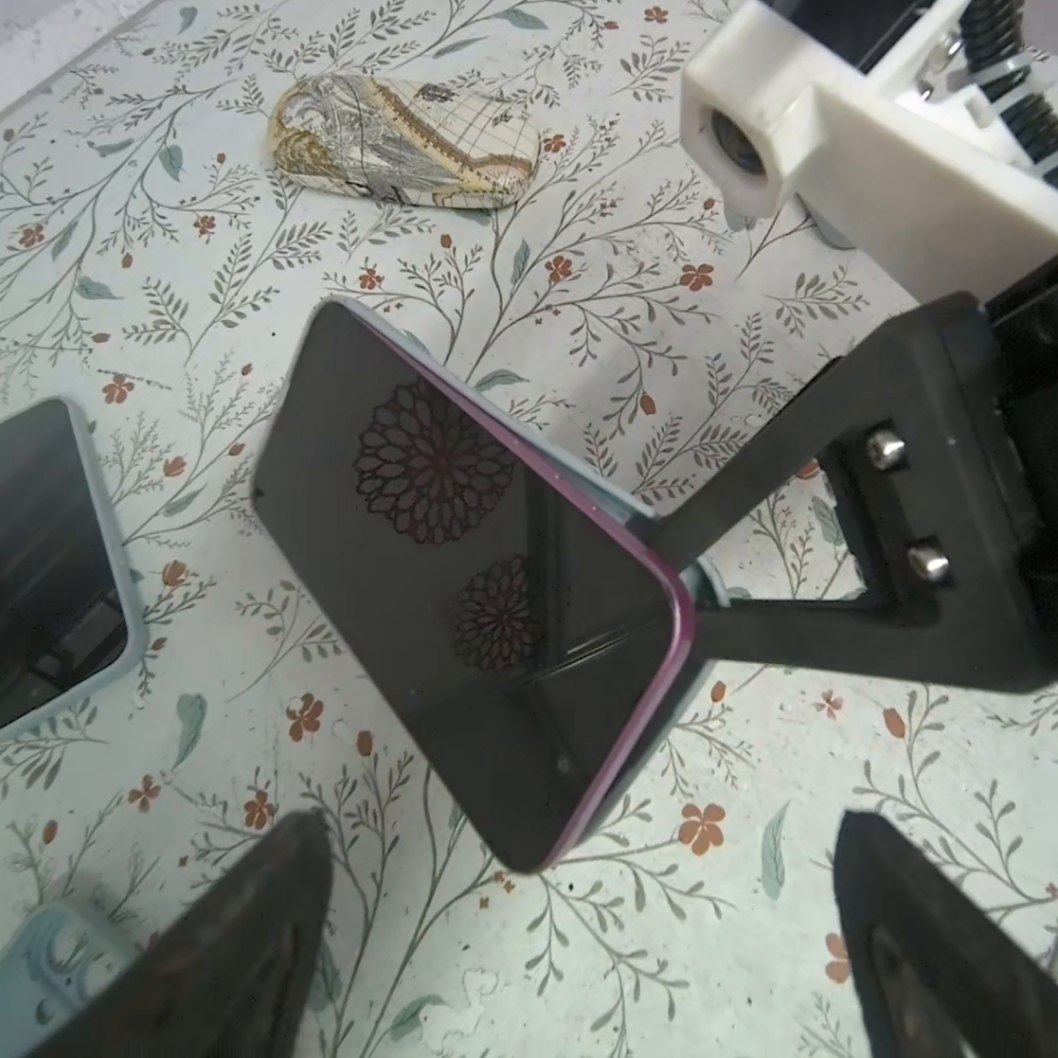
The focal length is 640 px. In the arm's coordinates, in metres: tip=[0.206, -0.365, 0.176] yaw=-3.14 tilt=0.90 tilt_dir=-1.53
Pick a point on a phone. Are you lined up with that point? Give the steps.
Phone: at (44, 618)
Where the gripper would land, going straight down: (613, 812)
Offset right in the image ≈ -0.245 m
Offset up in the image ≈ 0.072 m
Image right, in the arm's axes = (cos(yaw), sin(yaw)) = (cos(-3.14), sin(-3.14)) = (-1.000, -0.002)
Image up, in the arm's axes = (-sin(yaw), cos(yaw)) = (0.002, -1.000)
Move = offset right * image right + offset up * image up = -0.245 * (-1.000, -0.002) + 0.072 * (0.002, -1.000) = (0.245, -0.072) m
New position = tip + move = (0.206, -0.365) + (0.245, -0.072) = (0.451, -0.437) m
Distance to move = sqrt(0.245^2 + (-0.072)^2) = 0.255 m
Lined up (within 0.02 m)? 0.255 >= 0.02, so no
